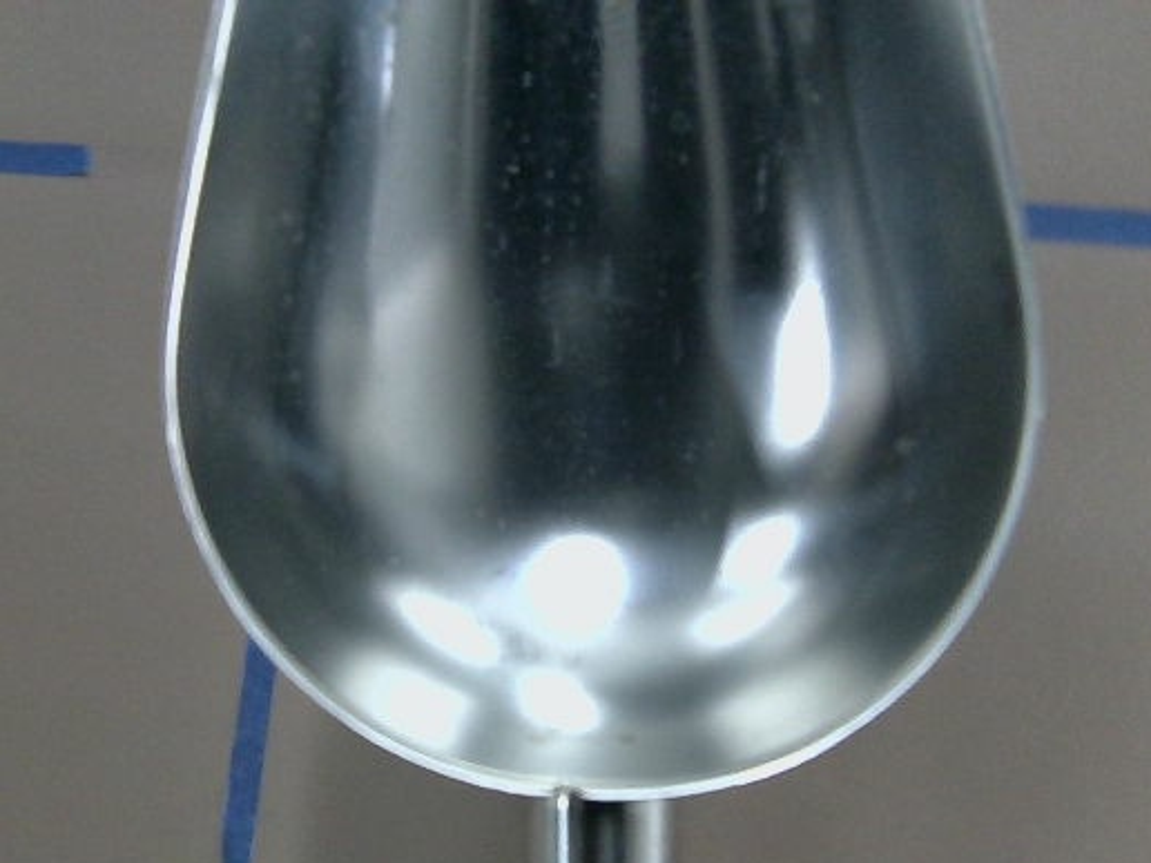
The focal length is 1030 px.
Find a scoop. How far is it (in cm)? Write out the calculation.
Pixel: (603, 369)
Opposite edges: (197, 535), (1007, 535)
Apparent size = 1007 − 197 = 810 px
Actual size ≈ 8.6 cm
Depth = focal length × actual size ÷ apparent size = 1030 × 8.6 ÷ 810 = 10.9 cm
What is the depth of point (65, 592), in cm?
30.0
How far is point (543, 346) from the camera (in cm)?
12.1
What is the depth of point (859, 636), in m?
0.111
